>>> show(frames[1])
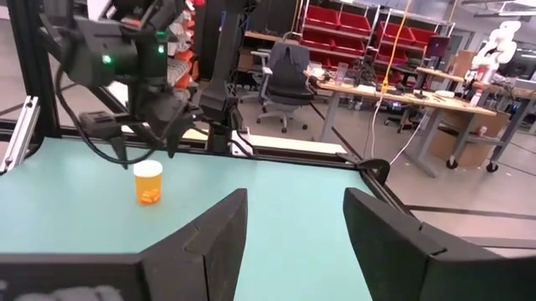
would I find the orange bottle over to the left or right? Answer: Left
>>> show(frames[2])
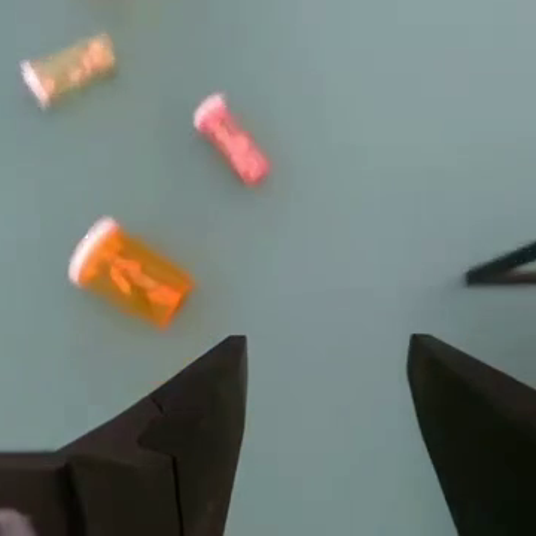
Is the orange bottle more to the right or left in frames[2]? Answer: Left
